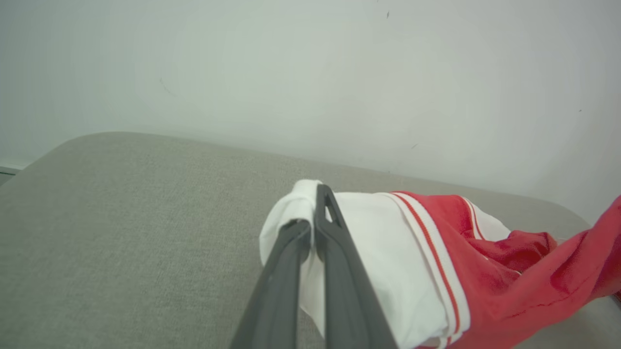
Which is closest to the camera between the spot at (73,273) and the spot at (266,103)? Answer in JSON.
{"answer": "spot at (73,273)"}

Compute the depth of the spot at (324,32) in camera coordinates. Measure in meters. No need to be exact. Answer in JSON.
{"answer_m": 0.43}

Order the spot at (110,103) and the spot at (527,223) by distance to the camera: which is closest? Answer in JSON.
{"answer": "spot at (527,223)"}

The spot at (167,212) — depth? Measure in meters. No need to be exact. Answer in JSON.
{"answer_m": 0.25}

Checking: how far is the spot at (59,185) from my camera right now? Measure in meters. No need to be exact. Answer in JSON.
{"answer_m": 0.26}

How distant is the spot at (167,212) from the spot at (110,103)? Measure in meters. No need to be exact. Answer in JSON.
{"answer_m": 0.40}

